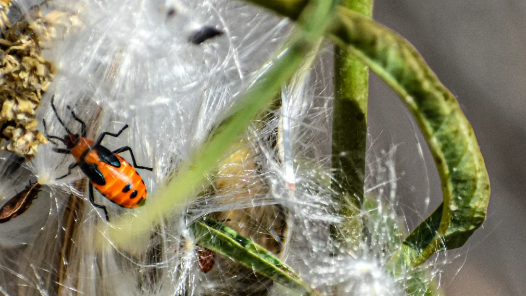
Distance of the small reddish nymph insect near (102, 165) from the lens, in inches? Answer in a sentence.
Its depth is about 4.0 inches.
The small reddish nymph insect near (102, 165) — how long is it, in inches? Tell me briefly.
Around 0.5 inches long.
